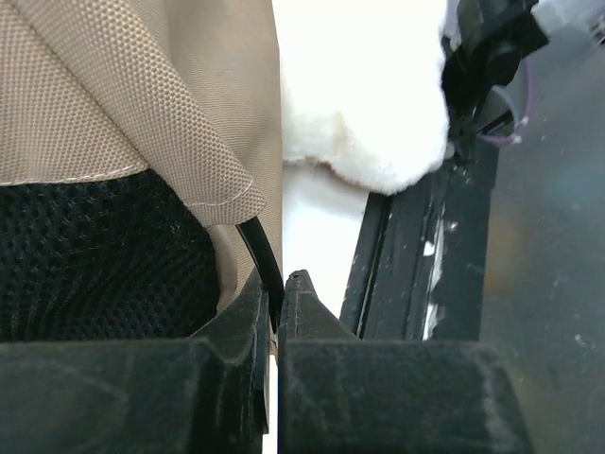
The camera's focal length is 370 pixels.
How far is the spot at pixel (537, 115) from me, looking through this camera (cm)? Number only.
51.3
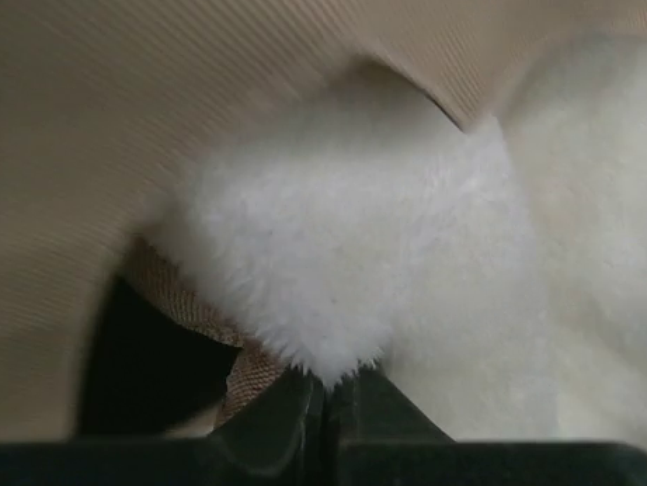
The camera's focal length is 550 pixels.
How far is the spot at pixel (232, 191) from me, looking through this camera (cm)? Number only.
9.9
